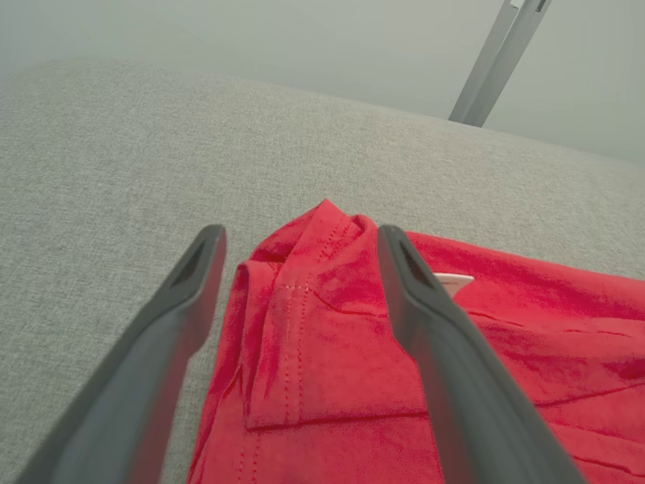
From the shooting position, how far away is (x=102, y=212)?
205 millimetres

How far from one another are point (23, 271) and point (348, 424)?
0.161 metres

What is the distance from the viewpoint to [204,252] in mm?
90

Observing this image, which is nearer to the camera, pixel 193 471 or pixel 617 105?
pixel 193 471

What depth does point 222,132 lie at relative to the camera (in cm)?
29.1

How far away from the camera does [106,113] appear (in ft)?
0.917

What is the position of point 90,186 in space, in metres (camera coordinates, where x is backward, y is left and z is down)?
(-0.217, 0.140, -0.033)

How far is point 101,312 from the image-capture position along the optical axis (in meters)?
0.166

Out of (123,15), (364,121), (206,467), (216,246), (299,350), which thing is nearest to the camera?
(216,246)

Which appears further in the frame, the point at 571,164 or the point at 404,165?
the point at 571,164

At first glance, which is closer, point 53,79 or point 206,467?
point 206,467

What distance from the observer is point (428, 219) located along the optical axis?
268 mm

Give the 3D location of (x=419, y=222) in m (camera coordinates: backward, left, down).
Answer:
(-0.263, -0.064, -0.013)

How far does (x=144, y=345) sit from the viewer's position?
6.7 cm

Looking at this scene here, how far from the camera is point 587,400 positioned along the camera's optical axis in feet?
0.635

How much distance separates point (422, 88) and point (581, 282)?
57.0 cm

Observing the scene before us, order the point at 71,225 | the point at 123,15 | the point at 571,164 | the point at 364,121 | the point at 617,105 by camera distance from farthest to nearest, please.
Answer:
the point at 617,105 > the point at 123,15 > the point at 571,164 > the point at 364,121 > the point at 71,225

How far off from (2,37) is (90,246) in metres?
0.698

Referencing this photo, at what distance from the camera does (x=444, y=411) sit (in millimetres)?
71

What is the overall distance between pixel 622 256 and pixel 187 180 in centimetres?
31.1

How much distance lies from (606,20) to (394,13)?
351 mm

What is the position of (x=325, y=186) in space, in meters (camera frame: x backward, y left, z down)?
(-0.267, -0.002, -0.038)

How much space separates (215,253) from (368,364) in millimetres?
94
